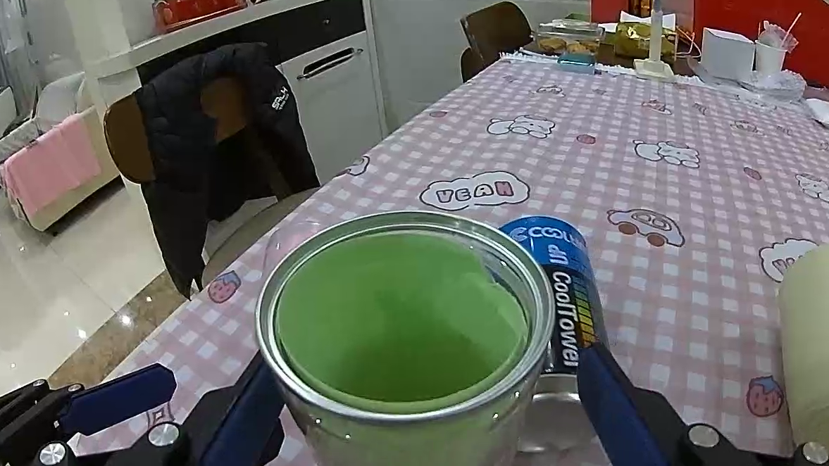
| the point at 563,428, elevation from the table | 3.5 centimeters |
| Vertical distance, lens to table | 20.3 centimeters |
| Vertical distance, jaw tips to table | 9.7 centimeters |
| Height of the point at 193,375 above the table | 0.0 centimeters |
